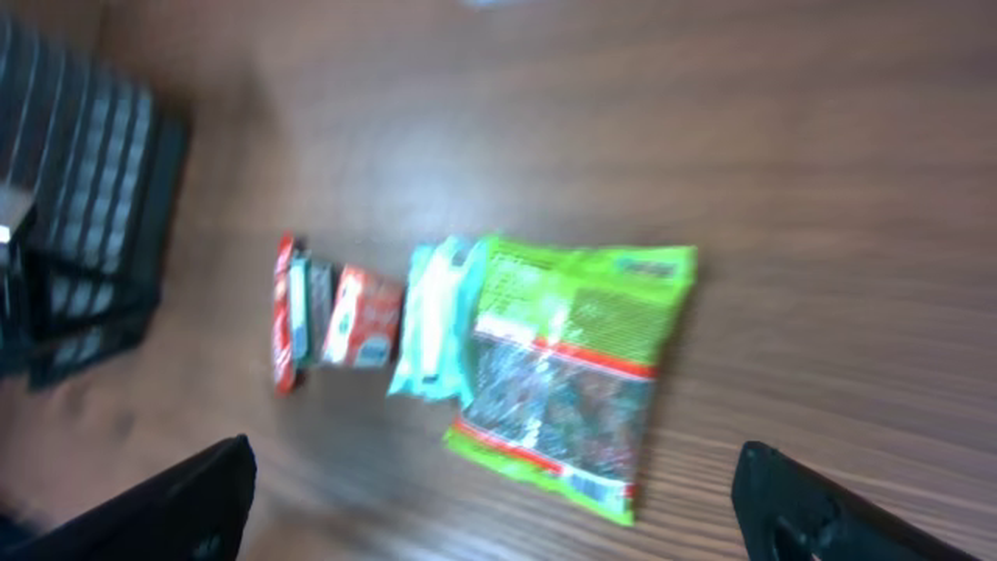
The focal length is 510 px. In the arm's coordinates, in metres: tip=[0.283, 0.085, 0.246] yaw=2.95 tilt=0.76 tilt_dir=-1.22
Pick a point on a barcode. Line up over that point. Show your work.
Barcode: pixel (603, 490)
Going straight down, the gripper lands at: (671, 408)
Error right in the image ≈ -0.040 m
Error up in the image ≈ -0.050 m
Image right, in the arm's axes = (cos(yaw), sin(yaw)) = (cos(2.95), sin(2.95)) = (-0.982, 0.190)
Image up, in the arm's axes = (-sin(yaw), cos(yaw)) = (-0.190, -0.982)
Move = error right * image right + error up * image up = -0.040 * (-0.982, 0.190) + (-0.050) * (-0.190, -0.982) = (0.049, 0.042) m
Goal = tip + move = (0.283, 0.085) + (0.049, 0.042) = (0.332, 0.127) m
Distance to move = sqrt(0.049^2 + 0.042^2) = 0.065 m
Lined up before the move (within 0.02 m)? 0.065 >= 0.02, so no
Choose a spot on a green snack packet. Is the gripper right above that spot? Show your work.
Green snack packet: pixel (580, 306)
Going straight down, the gripper lands at: (671, 408)
Error right in the image ≈ -0.049 m
Error up in the image ≈ 0.064 m
Image right, in the arm's axes = (cos(yaw), sin(yaw)) = (cos(2.95), sin(2.95)) = (-0.982, 0.190)
Image up, in the arm's axes = (-sin(yaw), cos(yaw)) = (-0.190, -0.982)
Move = error right * image right + error up * image up = -0.049 * (-0.982, 0.190) + 0.064 * (-0.190, -0.982) = (0.036, -0.072) m
Goal = tip + move = (0.283, 0.085) + (0.036, -0.072) = (0.319, 0.013) m
Distance to move = sqrt(0.036^2 + (-0.072)^2) = 0.080 m
Lined up (within 0.02 m)? 0.080 >= 0.02, so no
